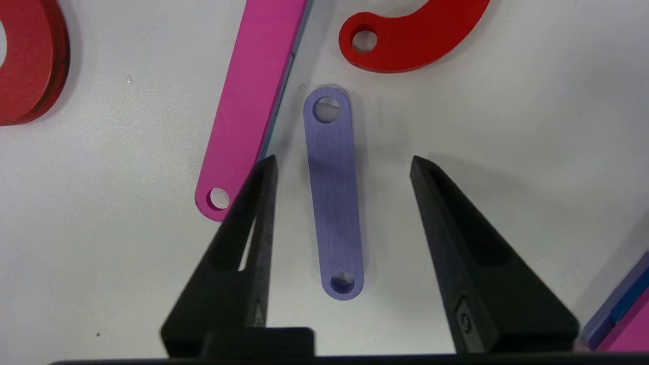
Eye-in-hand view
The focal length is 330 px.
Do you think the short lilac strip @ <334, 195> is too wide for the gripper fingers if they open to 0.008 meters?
yes
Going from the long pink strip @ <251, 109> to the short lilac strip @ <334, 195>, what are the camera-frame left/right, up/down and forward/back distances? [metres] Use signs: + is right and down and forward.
0.032, 0.033, 0.011
